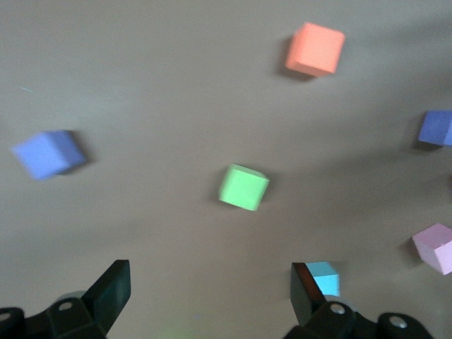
In this photo, the way the bright green block at (244, 186) must go, left or right, to reach the orange block at (316, 47) is right.
To reach the light blue block at (51, 153), the bright green block at (244, 186) would have to move horizontally in the image, toward the left.
